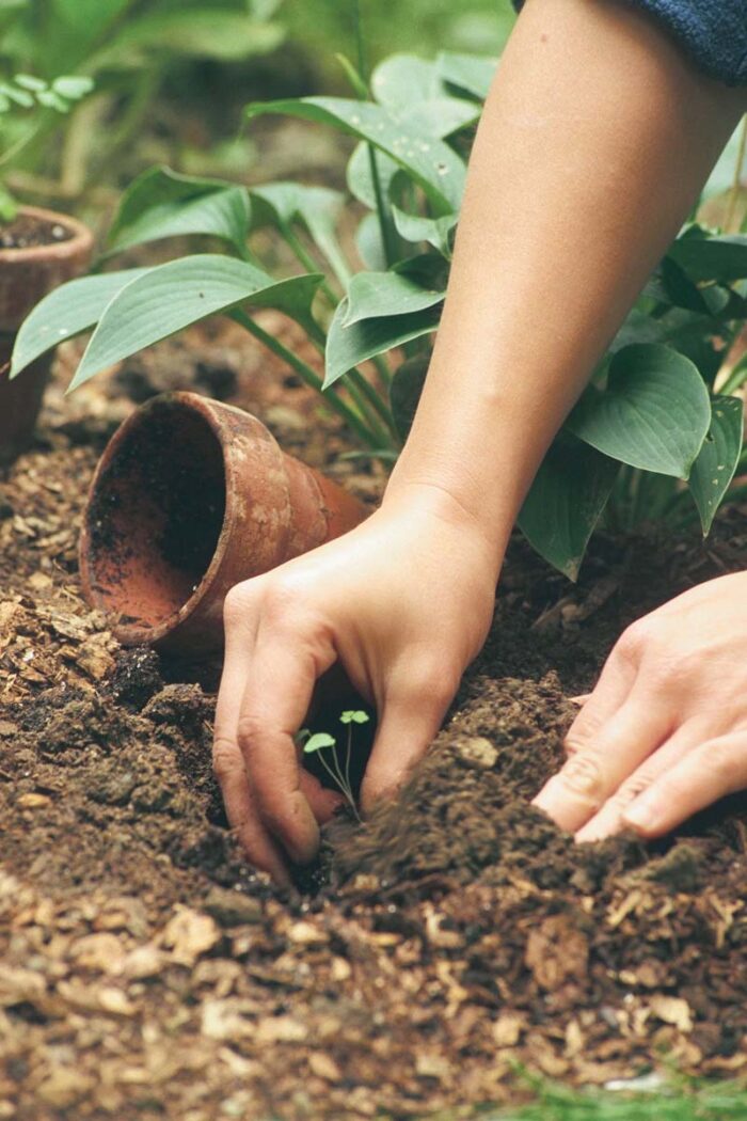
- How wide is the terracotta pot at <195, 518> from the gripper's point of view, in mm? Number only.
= 120
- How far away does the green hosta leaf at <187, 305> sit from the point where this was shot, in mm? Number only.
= 888
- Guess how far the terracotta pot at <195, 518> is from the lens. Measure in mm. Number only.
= 955
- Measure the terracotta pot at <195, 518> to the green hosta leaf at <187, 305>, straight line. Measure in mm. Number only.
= 120
